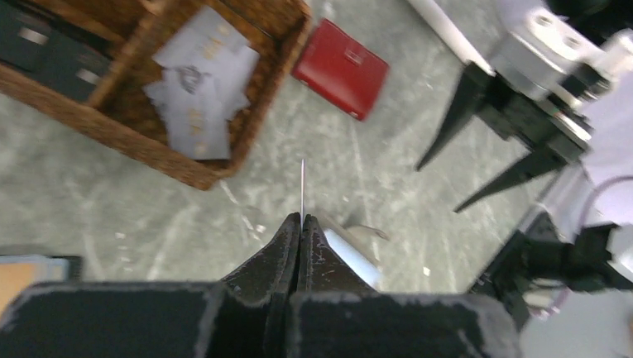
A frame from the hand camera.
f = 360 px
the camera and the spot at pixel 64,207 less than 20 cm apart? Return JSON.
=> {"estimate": false}
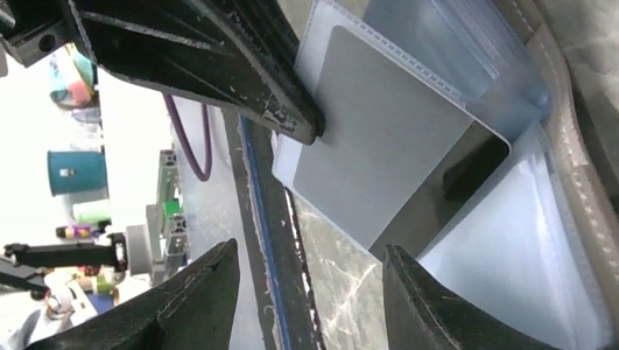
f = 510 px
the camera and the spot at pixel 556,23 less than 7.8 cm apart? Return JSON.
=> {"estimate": false}
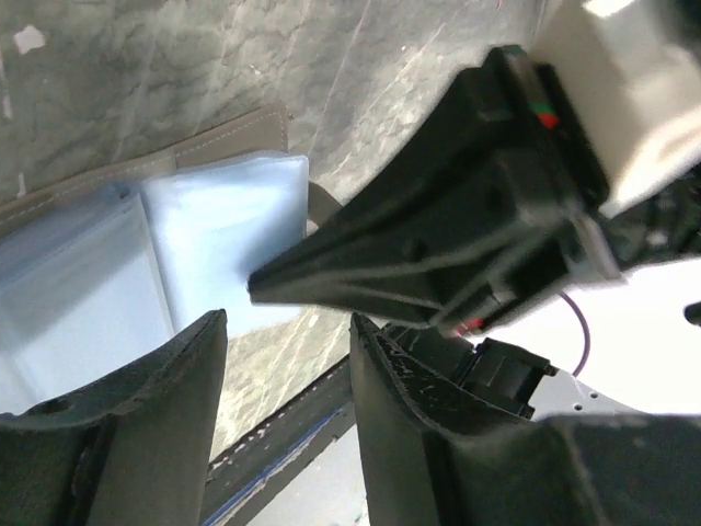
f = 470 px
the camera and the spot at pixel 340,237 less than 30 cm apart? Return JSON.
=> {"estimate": true}
